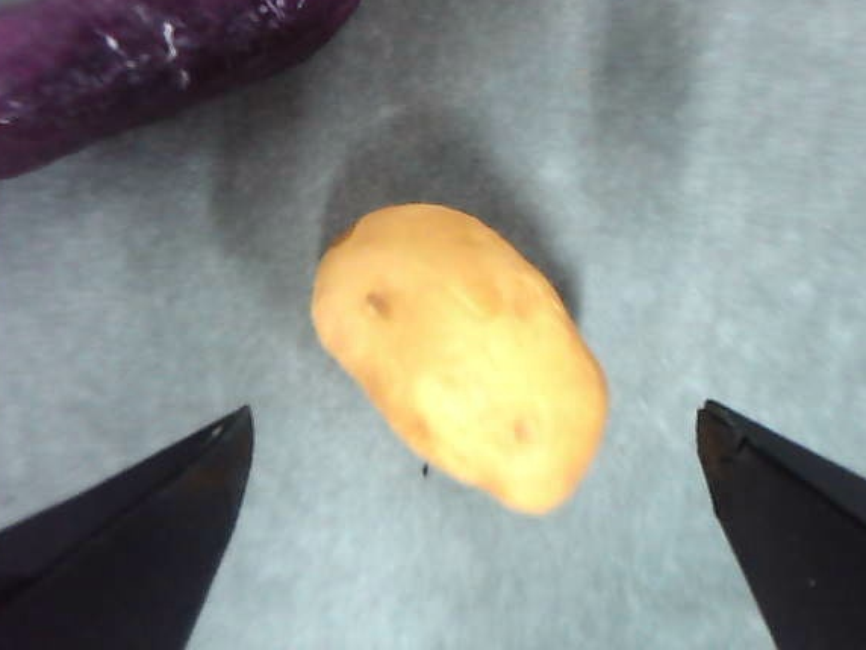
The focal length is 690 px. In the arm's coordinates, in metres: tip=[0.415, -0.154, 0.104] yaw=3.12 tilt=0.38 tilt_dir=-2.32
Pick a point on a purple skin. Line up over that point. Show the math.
Purple skin: at (218, 5)
Going straight down, the gripper lands at: (442, 389)
Offset right in the image ≈ -0.049 m
Offset up in the image ≈ 0.090 m
Image right, in the arm's axes = (cos(yaw), sin(yaw)) = (cos(3.12), sin(3.12)) = (-1.000, 0.022)
Image up, in the arm's axes = (-sin(yaw), cos(yaw)) = (-0.022, -1.000)
Move = offset right × image right + offset up × image up = -0.049 × (-1.000, 0.022) + 0.090 × (-0.022, -1.000) = (0.047, -0.091) m
Target = tip + move = (0.415, -0.154) + (0.047, -0.091) = (0.462, -0.245) m
Length of the move = √(0.047² + (-0.091)²) = 0.102 m
Already lined up (within 0.02 m)? 0.102 ≥ 0.02, so no
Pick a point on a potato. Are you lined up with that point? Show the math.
Potato: at (461, 343)
Going straight down, the gripper lands at: (442, 389)
Offset right in the image ≈ 0.005 m
Offset up in the image ≈ 0.011 m
Image right, in the arm's axes = (cos(yaw), sin(yaw)) = (cos(3.12), sin(3.12)) = (-1.000, 0.022)
Image up, in the arm's axes = (-sin(yaw), cos(yaw)) = (-0.022, -1.000)
Move = offset right × image right + offset up × image up = 0.005 × (-1.000, 0.022) + 0.011 × (-0.022, -1.000) = (-0.005, -0.011) m
Target = tip + move = (0.415, -0.154) + (-0.005, -0.011) = (0.410, -0.165) m
Length of the move = √((-0.005)² + (-0.011)²) = 0.012 m
Lined up (within 0.02 m)? 0.012 < 0.02, so yes
